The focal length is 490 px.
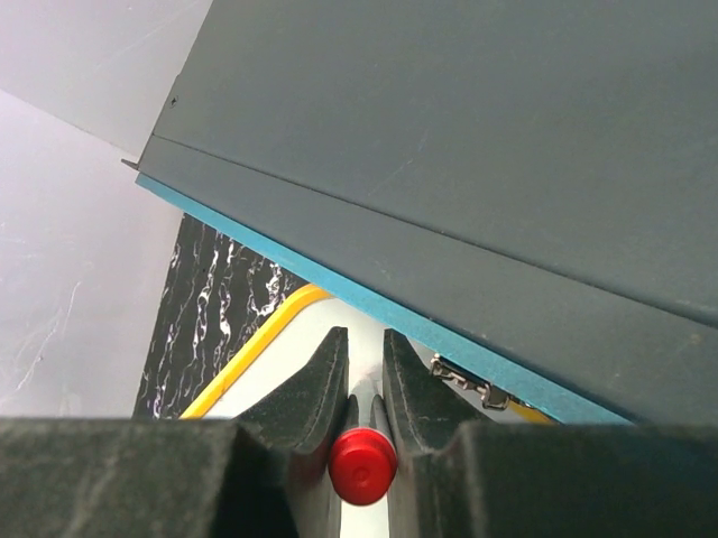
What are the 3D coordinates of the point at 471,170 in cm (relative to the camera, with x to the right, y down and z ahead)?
(2.1, -1.9, 9.2)

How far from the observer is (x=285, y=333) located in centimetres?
19.5

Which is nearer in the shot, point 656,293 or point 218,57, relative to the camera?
point 656,293

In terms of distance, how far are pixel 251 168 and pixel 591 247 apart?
9.8 cm

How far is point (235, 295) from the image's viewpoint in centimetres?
64.7

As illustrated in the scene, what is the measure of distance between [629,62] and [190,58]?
161mm

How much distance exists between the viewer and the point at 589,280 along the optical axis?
0.239 ft

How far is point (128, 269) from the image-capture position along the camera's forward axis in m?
0.764

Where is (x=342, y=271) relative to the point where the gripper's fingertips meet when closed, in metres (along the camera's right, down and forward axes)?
(-0.006, -0.020, -0.043)

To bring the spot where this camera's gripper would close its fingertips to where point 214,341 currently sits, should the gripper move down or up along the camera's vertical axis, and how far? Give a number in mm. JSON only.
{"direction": "down", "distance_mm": 75}

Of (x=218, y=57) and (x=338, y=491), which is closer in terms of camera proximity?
(x=338, y=491)

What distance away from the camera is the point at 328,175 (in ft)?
0.387

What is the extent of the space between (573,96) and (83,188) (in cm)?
77.9

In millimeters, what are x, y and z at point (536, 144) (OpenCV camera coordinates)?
(31, -22, 85)

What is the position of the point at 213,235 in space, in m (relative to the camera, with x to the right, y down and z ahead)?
(-0.214, -0.049, 0.725)

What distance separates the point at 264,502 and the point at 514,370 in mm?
45

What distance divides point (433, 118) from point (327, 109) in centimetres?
3.5

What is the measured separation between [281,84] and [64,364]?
2.304ft

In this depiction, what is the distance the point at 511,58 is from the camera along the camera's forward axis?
9.4 cm

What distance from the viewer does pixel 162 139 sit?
18.4 cm

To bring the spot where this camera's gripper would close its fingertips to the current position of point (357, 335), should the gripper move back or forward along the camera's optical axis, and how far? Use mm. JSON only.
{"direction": "forward", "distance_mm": 38}

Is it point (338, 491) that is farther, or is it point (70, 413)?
point (70, 413)

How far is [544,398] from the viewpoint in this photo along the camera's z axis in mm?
73

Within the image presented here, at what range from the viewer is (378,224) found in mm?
103

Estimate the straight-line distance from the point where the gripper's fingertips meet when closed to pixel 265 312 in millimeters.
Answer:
467

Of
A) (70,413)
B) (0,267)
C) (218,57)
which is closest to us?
(218,57)

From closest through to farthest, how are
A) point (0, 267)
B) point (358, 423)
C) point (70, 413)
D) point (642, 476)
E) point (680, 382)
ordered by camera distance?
point (642, 476)
point (680, 382)
point (358, 423)
point (0, 267)
point (70, 413)
